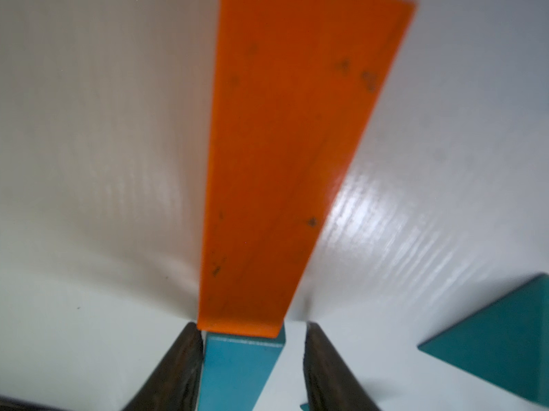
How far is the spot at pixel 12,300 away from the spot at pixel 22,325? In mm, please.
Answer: 19 millimeters
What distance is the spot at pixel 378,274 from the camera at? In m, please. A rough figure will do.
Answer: 0.09 meters
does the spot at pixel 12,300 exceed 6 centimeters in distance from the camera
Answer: Yes
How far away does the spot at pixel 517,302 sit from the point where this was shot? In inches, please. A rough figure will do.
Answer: 4 inches
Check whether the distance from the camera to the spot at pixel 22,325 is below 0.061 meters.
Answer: No
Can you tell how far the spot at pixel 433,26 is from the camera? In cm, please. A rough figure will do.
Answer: 5 centimeters
